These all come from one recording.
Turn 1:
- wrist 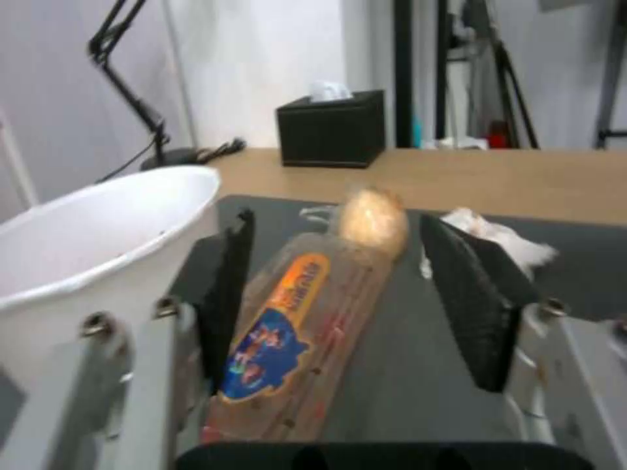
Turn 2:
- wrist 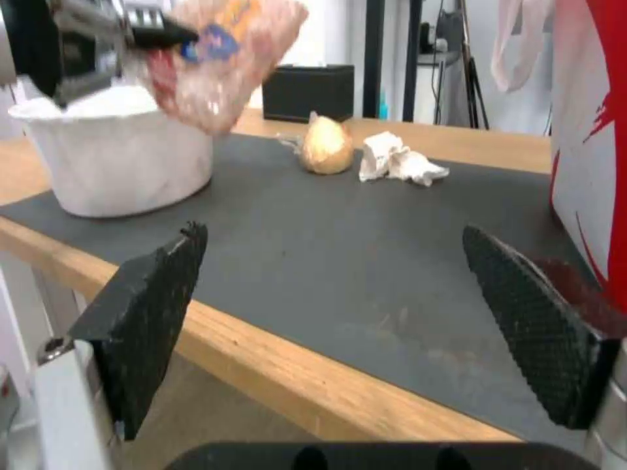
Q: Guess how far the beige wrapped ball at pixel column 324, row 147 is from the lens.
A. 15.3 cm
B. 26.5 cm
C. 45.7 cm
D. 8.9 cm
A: C
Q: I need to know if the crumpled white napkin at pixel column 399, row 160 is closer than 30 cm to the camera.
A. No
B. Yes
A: A
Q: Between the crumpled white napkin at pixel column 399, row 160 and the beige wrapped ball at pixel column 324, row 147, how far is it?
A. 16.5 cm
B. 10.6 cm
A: B
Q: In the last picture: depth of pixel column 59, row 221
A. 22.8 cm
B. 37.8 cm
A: B
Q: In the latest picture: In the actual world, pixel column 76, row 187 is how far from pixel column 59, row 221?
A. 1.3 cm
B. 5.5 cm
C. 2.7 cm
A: B
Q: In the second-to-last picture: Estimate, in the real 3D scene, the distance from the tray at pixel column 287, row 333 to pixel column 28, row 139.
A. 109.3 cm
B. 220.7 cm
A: A
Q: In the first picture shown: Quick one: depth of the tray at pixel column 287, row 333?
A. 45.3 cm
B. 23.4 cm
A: B
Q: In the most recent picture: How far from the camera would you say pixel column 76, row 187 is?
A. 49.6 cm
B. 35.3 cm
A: B
